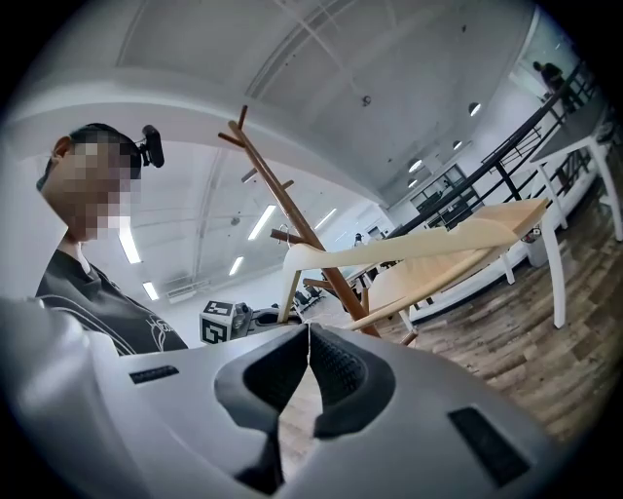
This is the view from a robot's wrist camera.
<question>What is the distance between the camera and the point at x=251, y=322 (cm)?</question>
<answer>28.4</answer>
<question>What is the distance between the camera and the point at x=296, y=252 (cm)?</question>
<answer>24.5</answer>
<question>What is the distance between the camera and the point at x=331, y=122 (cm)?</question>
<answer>228.8</answer>
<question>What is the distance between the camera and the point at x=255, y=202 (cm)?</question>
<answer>339.7</answer>
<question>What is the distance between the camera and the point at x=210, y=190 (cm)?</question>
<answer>217.4</answer>
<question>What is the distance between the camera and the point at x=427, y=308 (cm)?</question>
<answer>128.9</answer>
